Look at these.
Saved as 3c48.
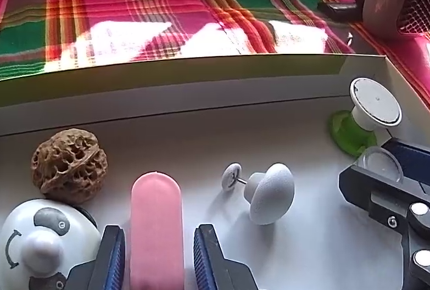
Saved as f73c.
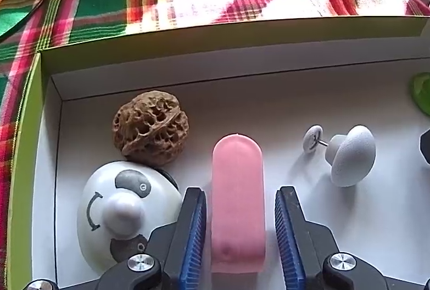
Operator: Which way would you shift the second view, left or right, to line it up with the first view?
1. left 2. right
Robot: 1. left
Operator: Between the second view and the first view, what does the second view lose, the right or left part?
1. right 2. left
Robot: 1. right
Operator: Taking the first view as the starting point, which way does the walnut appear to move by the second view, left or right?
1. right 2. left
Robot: 1. right
